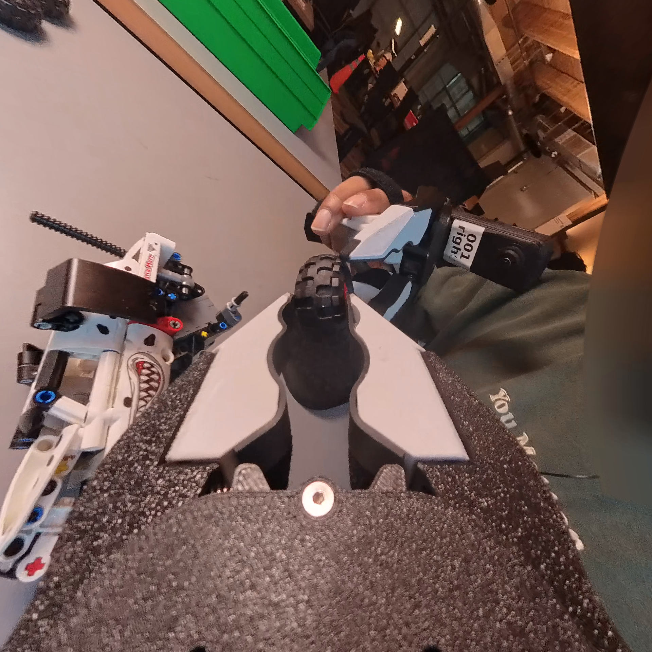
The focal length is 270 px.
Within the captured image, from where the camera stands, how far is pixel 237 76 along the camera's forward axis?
0.468 m

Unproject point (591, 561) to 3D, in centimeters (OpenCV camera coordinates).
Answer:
(18.6, 16.6, 19.2)

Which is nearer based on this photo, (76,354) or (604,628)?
(604,628)

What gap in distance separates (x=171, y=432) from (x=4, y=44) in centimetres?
40.2

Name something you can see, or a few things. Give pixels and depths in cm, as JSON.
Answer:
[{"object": "grey table", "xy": [123, 141], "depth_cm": 28.5}, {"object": "knobby black wheel", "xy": [319, 291], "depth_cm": 13.6}]

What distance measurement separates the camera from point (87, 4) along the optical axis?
33.5cm

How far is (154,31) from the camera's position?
1.206 ft

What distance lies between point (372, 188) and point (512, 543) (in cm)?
19.8

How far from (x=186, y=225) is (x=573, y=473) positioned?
1.394 ft

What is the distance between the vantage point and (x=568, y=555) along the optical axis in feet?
0.159

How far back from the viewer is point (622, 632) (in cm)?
17.1

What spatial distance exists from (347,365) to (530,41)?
7279 mm

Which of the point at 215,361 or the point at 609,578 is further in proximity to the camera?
the point at 609,578

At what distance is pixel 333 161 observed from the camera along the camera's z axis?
0.669 m

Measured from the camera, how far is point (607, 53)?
2919mm

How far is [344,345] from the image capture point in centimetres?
37.3

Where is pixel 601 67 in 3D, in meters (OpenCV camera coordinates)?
(3.057, -2.869, 3.030)

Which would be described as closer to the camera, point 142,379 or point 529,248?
point 142,379
